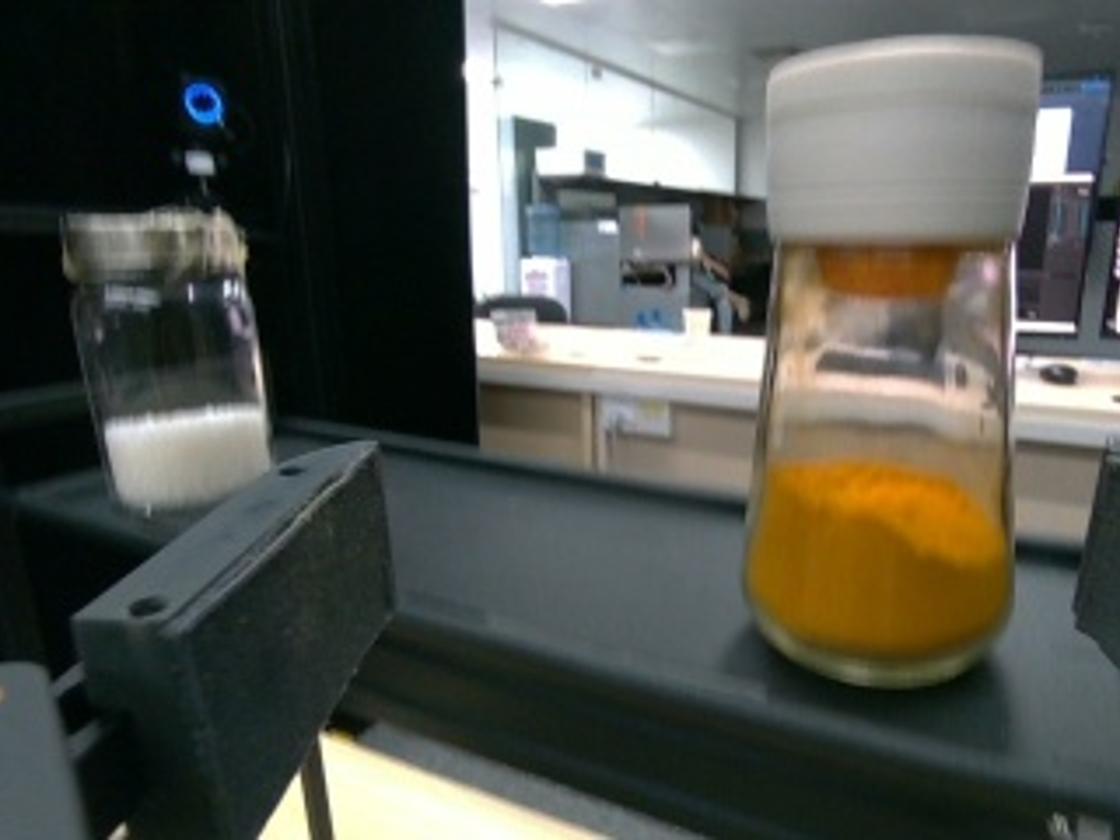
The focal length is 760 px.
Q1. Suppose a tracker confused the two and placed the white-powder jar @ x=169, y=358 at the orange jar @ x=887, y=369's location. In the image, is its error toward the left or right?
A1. right

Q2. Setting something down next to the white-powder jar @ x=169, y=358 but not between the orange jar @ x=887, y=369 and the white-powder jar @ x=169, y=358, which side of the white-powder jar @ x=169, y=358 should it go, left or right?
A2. left

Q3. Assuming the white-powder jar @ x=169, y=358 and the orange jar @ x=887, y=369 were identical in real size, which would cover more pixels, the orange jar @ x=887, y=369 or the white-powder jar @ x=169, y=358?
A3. the orange jar

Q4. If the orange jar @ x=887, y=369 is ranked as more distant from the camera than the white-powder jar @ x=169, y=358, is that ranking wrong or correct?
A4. wrong

